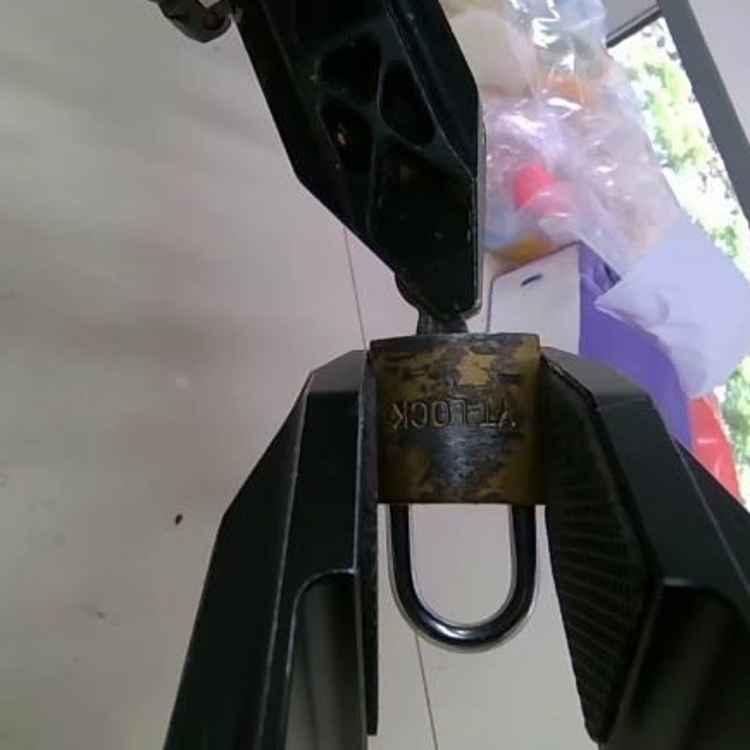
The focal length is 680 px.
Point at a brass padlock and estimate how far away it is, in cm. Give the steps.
Position in the image: (454, 392)
Edge pixels: (454, 335), (458, 502)
Size in the image = √((458 - 454)² + (502 - 335)²) = 167 px
True size ≈ 2.3 cm
Depth = focal length · true size / size in the image = 680 · 2.3 / 167 = 9.4 cm
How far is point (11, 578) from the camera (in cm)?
17.9
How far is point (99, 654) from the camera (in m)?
0.187
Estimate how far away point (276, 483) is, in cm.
6.9
